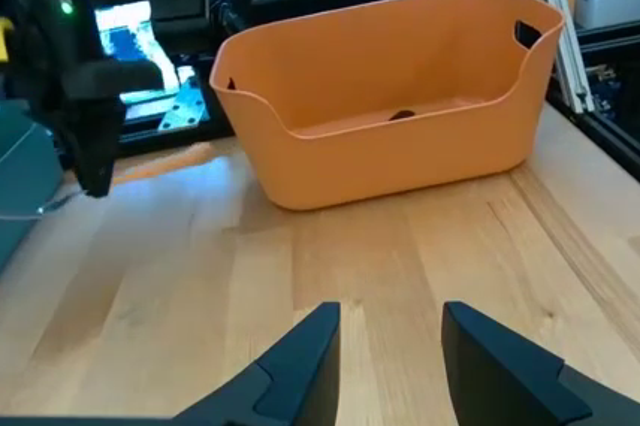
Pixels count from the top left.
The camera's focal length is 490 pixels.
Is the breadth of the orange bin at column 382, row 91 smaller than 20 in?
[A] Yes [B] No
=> [A]
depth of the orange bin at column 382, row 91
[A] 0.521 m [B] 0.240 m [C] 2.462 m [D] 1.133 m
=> [A]
